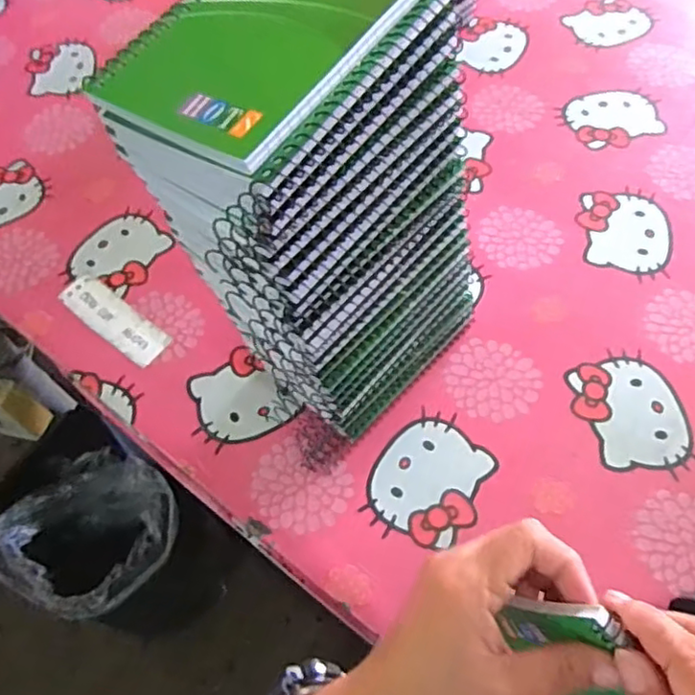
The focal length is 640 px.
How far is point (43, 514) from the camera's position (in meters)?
1.020

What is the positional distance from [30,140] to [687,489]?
63.6 cm

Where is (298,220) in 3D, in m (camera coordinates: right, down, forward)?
(-0.018, -0.050, 0.254)

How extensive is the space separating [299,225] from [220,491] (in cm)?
23.4

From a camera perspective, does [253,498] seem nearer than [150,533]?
Yes

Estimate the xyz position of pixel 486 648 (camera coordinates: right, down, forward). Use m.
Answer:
(0.056, 0.120, 0.247)

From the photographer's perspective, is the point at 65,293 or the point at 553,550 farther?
the point at 65,293

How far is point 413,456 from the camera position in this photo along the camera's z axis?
0.425m

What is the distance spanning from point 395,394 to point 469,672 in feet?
0.727

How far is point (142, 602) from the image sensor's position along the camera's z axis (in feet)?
4.009

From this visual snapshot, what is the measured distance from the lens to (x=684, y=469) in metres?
0.394

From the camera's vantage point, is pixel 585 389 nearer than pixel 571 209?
Yes

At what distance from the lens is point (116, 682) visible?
1.214m

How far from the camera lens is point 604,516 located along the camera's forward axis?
15.30 inches

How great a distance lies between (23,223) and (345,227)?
410 mm

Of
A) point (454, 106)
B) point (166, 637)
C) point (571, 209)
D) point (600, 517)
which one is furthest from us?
point (166, 637)

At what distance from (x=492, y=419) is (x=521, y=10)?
46.0 centimetres

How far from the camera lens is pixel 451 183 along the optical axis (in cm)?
33.5

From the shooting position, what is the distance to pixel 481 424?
43.0 centimetres

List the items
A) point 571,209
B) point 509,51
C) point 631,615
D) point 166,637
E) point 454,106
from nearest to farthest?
point 631,615
point 454,106
point 571,209
point 509,51
point 166,637

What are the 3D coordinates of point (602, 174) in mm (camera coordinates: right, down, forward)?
(218, -146, 525)

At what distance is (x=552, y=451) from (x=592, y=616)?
180mm

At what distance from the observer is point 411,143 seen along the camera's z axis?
29.2 centimetres
